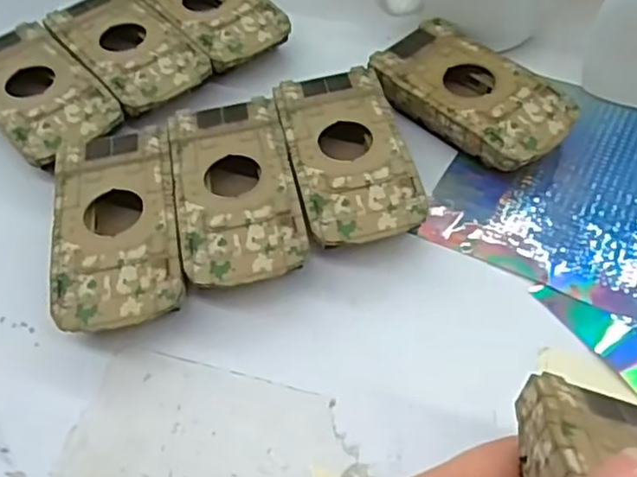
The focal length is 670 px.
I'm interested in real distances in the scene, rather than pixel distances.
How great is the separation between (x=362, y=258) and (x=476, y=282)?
4.8 cm

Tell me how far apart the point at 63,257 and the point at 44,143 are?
2.92 inches

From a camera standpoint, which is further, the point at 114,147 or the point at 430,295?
the point at 114,147

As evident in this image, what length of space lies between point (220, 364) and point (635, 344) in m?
0.16

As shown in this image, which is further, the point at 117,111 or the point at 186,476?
the point at 117,111

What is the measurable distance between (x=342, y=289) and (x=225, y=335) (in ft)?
0.17

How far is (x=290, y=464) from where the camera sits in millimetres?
237

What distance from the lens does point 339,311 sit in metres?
0.27

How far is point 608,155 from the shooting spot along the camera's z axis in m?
0.31

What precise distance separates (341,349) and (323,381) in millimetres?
15

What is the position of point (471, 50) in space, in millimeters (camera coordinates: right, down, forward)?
(76, -93, 328)

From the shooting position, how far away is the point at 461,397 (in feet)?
0.81

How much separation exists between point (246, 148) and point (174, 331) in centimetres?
8.7

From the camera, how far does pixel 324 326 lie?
10.50 inches

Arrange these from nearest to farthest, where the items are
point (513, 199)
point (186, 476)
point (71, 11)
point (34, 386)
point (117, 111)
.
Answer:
point (186, 476)
point (34, 386)
point (513, 199)
point (117, 111)
point (71, 11)

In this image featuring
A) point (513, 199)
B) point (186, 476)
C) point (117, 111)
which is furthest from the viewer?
point (117, 111)

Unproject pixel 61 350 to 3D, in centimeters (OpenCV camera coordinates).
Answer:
(-10.2, 4.5, 27.5)

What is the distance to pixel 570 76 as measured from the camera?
1.114ft

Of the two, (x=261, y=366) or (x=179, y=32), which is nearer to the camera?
(x=261, y=366)

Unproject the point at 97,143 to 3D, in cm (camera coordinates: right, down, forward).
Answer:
(-9.9, -4.3, 30.8)

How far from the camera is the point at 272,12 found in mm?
363

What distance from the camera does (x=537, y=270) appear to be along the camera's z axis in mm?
273

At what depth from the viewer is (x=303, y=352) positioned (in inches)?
10.30
